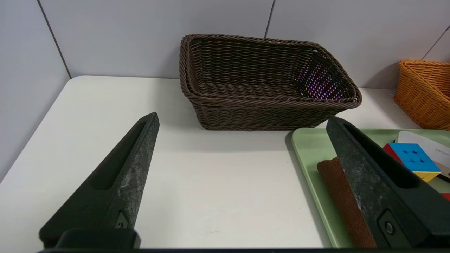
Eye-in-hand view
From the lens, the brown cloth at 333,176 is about 32.5 cm away.
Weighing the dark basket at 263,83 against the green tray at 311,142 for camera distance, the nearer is the green tray.
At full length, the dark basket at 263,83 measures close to 29.3 cm.
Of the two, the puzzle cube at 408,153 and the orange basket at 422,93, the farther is the orange basket.
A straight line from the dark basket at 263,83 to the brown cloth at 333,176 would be 26.6 cm long.
